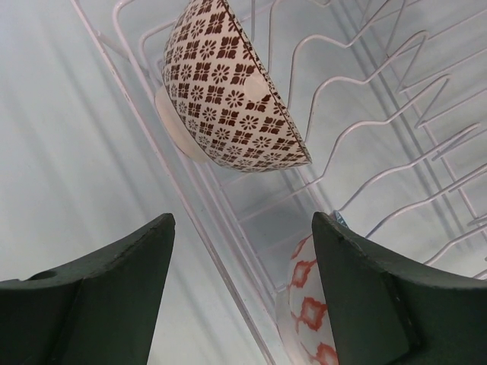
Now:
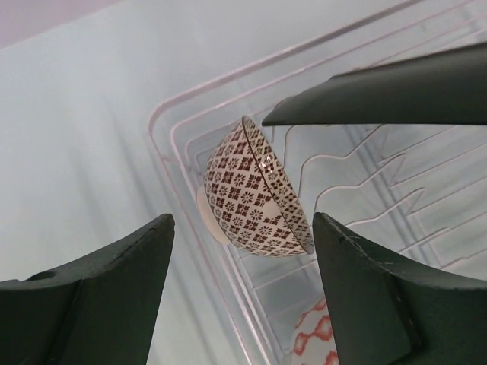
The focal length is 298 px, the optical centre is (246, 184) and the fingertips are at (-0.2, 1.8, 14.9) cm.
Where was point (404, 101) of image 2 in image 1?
out of view
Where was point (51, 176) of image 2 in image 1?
out of view
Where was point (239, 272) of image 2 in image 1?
[220, 204]
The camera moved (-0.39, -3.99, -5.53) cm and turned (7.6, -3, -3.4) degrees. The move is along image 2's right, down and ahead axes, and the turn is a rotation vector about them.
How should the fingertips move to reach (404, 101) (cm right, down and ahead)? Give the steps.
Match in image 1: out of view, so can't triangulate
Depth by eye ≈ 14.8 cm
Right of the camera = (x - centre x) × depth / focal length = (404 - 246) × 14.8 / 298 = 7.8 cm
Down from the camera = (y - centre y) × depth / focal length = (101 - 184) × 14.8 / 298 = -4.1 cm
From the fingertips = (right, down, depth) - fingertips = (7.8, -4.1, 14.8) - (-0.2, 1.8, 14.9) = (8.0, -5.9, -0.1) cm
Between the fingers? no
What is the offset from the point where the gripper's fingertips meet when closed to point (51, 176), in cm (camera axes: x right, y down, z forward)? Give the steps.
Match in image 1: out of view, so can't triangulate
Depth by eye ≈ 30.5 cm
Right of the camera ≈ -20.2 cm
Down from the camera ≈ -0.8 cm
From the fingertips = (right, down, depth) - fingertips = (-20.2, -0.8, 30.5) - (-0.2, 1.8, 14.9) = (-20.0, -2.6, 15.6) cm
Between the fingers? no
